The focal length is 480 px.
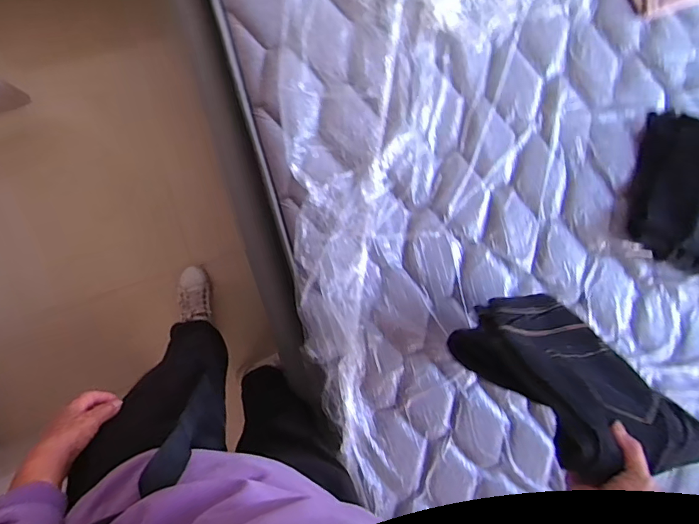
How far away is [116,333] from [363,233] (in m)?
0.972

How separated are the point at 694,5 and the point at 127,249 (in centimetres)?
142.8

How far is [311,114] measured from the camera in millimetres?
733

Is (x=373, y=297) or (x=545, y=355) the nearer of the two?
(x=545, y=355)

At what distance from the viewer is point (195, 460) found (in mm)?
448

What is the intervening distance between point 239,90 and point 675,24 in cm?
77.1

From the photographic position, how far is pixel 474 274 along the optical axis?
0.797 meters

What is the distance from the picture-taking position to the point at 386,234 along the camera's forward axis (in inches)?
29.74

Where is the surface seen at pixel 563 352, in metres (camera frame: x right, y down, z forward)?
(0.263, 0.111, 0.612)

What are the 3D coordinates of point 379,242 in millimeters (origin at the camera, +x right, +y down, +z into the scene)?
(45, -31, 752)

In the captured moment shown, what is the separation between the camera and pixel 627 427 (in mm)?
529

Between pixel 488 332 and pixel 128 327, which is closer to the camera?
pixel 488 332

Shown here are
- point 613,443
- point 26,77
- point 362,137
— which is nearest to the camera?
point 613,443

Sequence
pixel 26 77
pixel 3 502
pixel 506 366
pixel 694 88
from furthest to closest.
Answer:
pixel 26 77 → pixel 694 88 → pixel 506 366 → pixel 3 502

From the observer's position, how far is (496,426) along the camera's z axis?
821 millimetres

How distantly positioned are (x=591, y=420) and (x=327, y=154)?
0.491 meters

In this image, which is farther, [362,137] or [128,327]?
[128,327]

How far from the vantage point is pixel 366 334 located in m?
0.761

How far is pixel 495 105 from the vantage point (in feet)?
2.612

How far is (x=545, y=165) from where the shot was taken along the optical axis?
819 mm

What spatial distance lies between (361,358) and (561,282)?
364 millimetres

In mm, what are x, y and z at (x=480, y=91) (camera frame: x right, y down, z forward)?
(209, -274, 788)

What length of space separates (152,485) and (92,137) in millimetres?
1230
